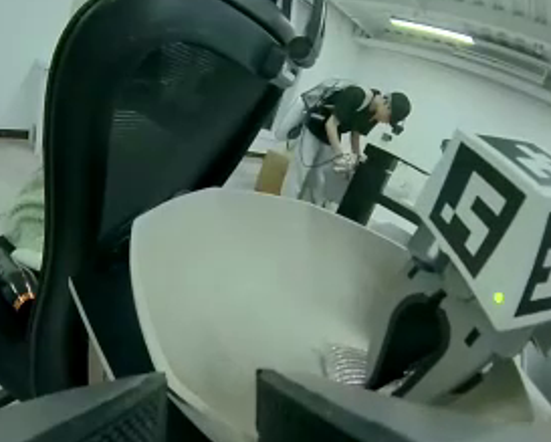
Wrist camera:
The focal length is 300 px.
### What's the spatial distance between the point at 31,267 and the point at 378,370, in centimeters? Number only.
68.1

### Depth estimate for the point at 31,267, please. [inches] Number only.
20.7

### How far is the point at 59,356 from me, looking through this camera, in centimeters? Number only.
29.1

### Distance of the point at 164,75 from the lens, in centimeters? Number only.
22.1

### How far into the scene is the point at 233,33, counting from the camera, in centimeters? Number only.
23.2

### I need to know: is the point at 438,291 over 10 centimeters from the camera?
yes

